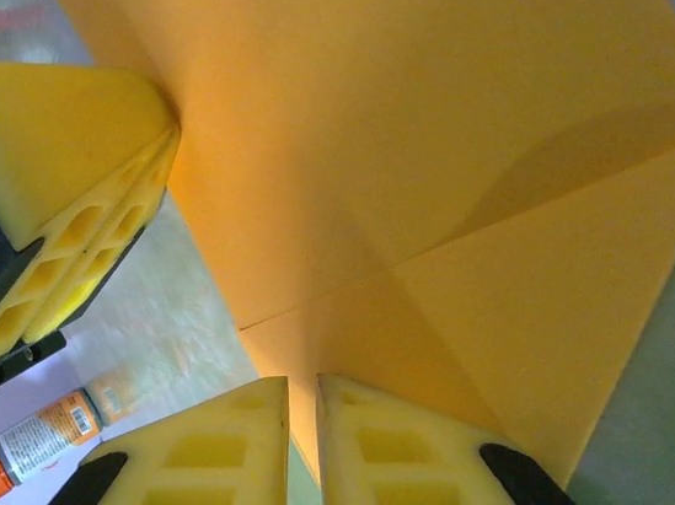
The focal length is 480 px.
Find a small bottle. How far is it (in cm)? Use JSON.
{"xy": [32, 446], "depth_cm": 45.3}
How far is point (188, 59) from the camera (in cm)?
9.0
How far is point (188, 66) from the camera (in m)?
0.091
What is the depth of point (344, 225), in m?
0.075
